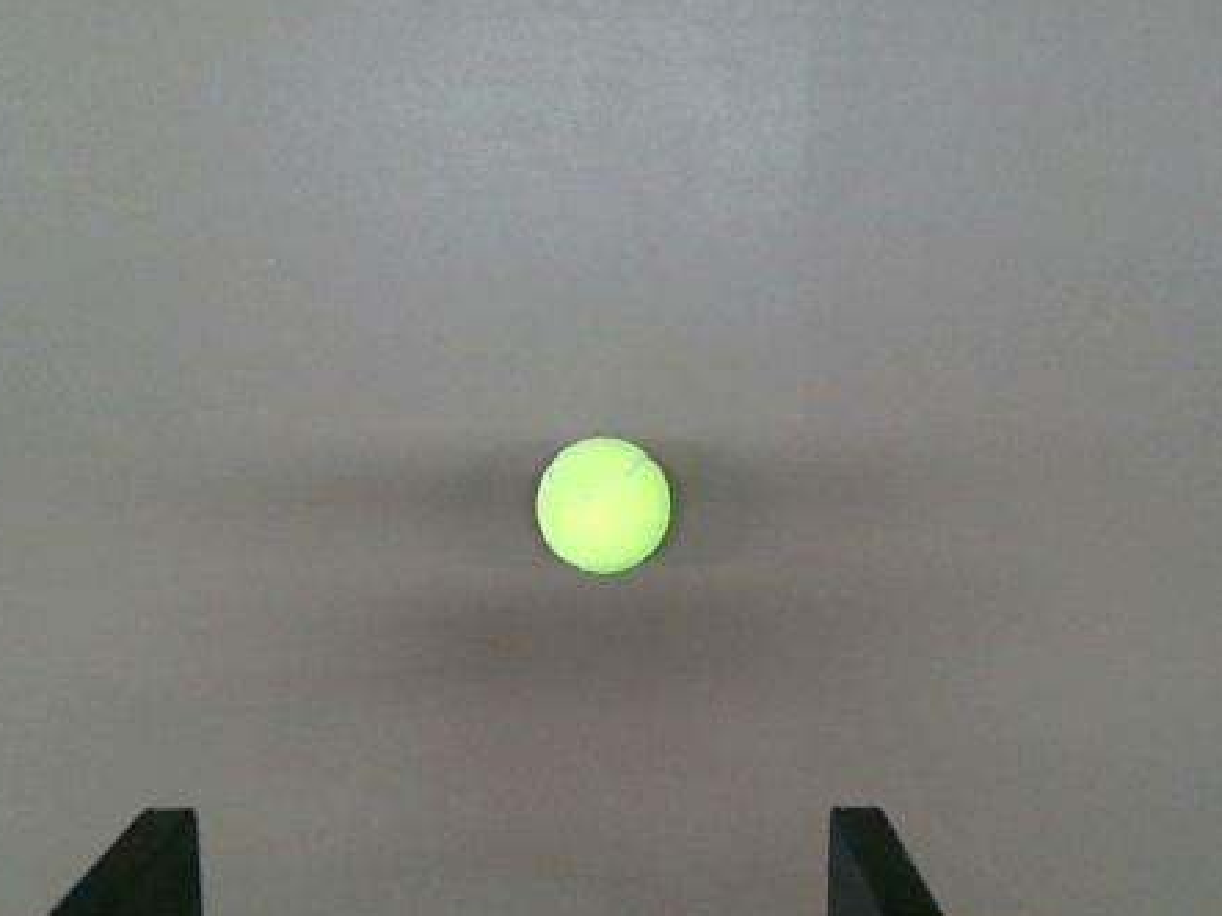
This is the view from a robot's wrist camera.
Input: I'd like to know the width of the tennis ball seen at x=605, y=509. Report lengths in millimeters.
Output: 63 millimetres
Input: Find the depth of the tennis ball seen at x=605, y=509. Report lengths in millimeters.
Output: 489 millimetres
